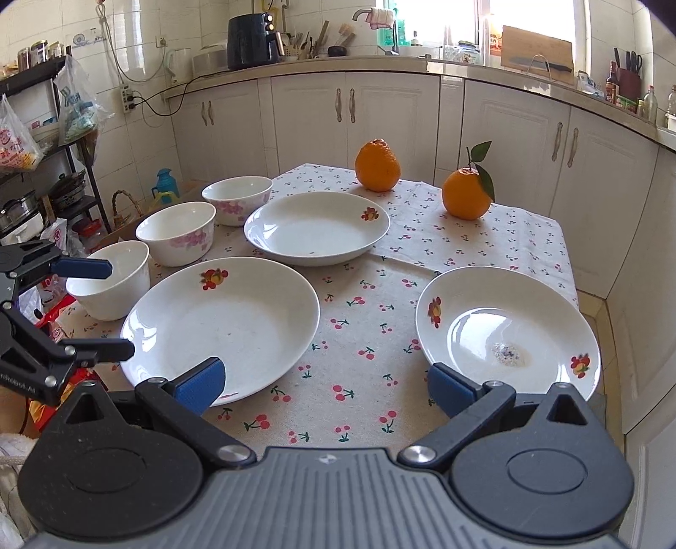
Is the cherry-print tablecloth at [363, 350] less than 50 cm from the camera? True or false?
True.
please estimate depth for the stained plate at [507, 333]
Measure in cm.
Approx. 26.6 cm.
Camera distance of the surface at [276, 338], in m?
Approx. 0.274 m.
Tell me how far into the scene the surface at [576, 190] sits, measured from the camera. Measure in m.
Approx. 0.800 m.
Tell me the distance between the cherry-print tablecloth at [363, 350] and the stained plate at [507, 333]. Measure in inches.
Approx. 5.6 in.
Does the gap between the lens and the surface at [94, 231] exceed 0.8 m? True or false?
True.
